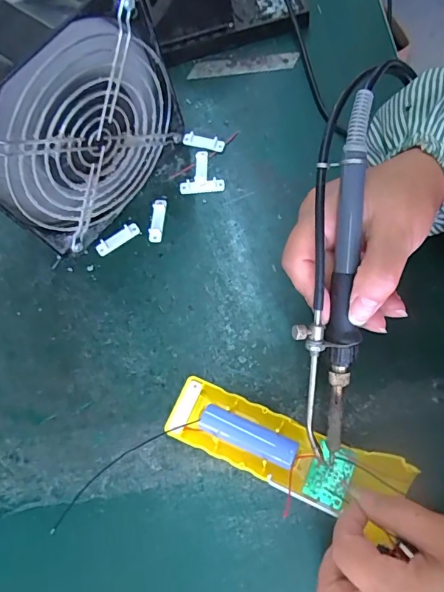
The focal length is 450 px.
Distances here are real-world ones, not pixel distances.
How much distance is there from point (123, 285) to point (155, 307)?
1.26 inches

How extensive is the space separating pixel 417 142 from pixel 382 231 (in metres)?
0.080

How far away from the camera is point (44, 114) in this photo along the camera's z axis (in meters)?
0.264

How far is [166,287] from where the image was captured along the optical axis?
35.4cm

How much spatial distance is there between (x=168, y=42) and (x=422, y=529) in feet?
1.397

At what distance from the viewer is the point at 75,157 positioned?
302 mm

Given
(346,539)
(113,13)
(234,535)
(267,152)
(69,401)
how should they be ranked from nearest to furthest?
(346,539) → (113,13) → (234,535) → (69,401) → (267,152)

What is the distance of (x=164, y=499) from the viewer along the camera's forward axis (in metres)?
0.308

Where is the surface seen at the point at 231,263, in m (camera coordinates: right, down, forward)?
(0.008, -0.026, 0.355)

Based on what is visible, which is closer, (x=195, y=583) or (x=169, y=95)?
(x=195, y=583)

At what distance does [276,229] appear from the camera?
361mm

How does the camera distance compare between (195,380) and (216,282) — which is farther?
(216,282)

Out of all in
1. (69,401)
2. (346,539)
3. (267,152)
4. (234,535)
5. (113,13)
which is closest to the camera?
(346,539)

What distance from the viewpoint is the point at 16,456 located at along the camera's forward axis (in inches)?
12.96

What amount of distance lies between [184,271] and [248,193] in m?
0.086

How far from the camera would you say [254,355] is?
0.329 meters

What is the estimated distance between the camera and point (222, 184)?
0.377 m

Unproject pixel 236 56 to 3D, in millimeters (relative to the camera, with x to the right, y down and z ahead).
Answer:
(15, -226, 419)

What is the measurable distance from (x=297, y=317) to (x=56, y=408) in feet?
0.618

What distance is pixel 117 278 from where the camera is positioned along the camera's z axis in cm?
36.2

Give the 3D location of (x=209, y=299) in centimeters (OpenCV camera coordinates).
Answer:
(-0.8, 0.3, 34.8)

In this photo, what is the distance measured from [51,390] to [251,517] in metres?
0.170
